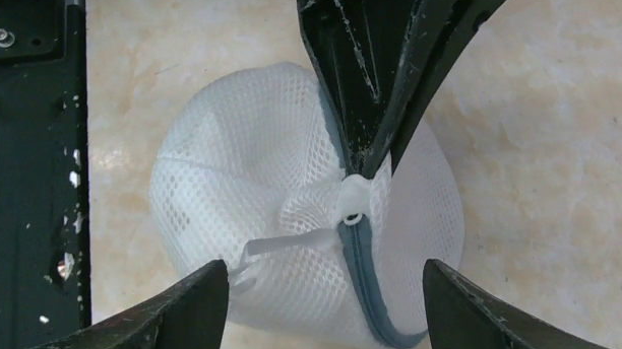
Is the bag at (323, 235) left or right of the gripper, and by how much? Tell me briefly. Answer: My estimate is 2mm left.
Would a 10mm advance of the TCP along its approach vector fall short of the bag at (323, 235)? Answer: yes
